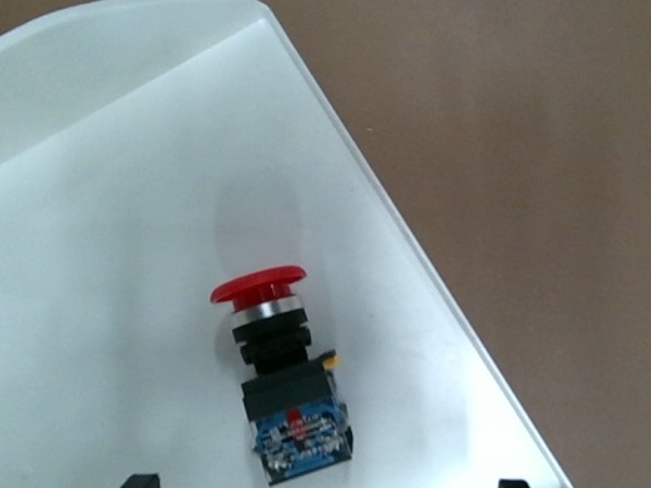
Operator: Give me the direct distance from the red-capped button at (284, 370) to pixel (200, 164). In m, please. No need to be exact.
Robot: 0.10
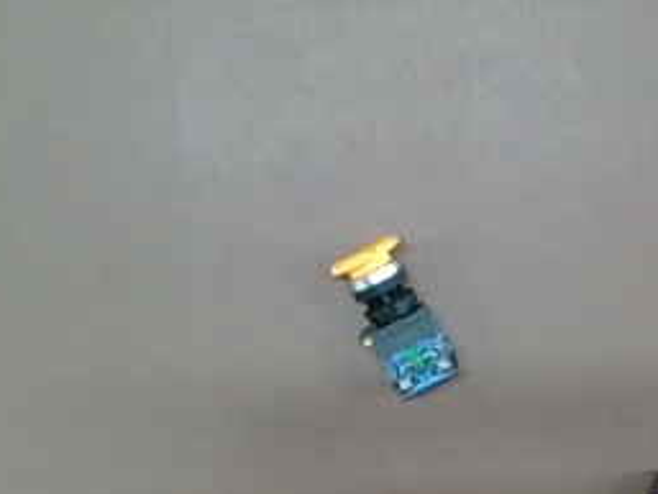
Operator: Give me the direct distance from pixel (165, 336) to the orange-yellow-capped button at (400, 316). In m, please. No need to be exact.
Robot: 0.13
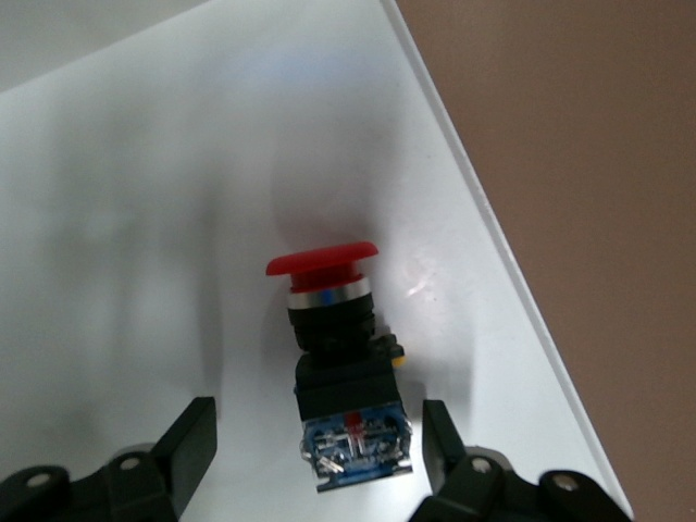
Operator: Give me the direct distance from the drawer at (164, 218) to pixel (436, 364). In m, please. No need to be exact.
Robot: 0.12
